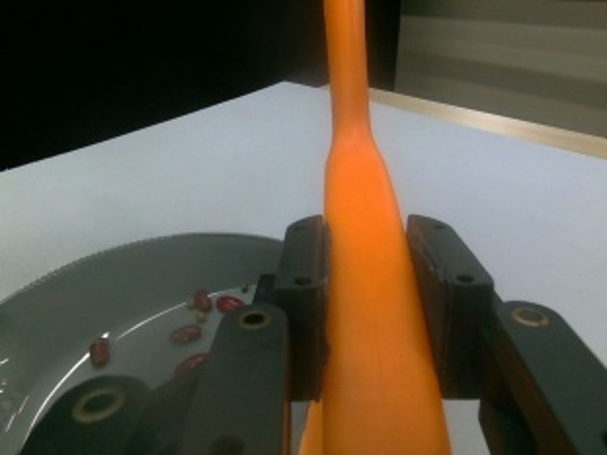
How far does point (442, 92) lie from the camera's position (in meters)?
1.491

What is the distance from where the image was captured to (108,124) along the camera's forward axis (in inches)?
31.36

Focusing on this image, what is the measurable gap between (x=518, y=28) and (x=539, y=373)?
147.6 centimetres

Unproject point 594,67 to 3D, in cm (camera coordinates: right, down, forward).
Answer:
(82.9, -45.6, 115.3)

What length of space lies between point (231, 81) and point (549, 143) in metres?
0.712

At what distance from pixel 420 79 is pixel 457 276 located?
1.597 m

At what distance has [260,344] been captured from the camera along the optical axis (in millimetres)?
64

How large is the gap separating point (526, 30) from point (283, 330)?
4.825 feet

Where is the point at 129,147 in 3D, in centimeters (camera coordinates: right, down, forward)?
(-16.6, -7.7, 41.6)

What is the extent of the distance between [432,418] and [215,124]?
1.392ft

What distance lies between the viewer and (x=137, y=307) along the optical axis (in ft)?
0.720

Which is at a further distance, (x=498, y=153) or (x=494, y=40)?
(x=494, y=40)

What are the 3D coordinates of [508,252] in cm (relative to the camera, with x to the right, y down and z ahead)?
(11.8, 1.5, 23.8)

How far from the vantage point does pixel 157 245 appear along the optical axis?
0.735ft

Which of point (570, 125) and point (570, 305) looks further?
point (570, 125)

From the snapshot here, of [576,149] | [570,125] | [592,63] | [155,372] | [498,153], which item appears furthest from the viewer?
[570,125]

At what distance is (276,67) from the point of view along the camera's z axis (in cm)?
100.4

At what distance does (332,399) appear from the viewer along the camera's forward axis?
0.246 feet

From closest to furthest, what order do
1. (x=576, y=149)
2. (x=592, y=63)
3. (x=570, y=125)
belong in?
(x=576, y=149) → (x=592, y=63) → (x=570, y=125)

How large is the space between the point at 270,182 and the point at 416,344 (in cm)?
26.5

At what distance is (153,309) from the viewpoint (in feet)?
0.730

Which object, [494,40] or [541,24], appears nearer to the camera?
[541,24]

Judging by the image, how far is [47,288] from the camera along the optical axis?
0.199m
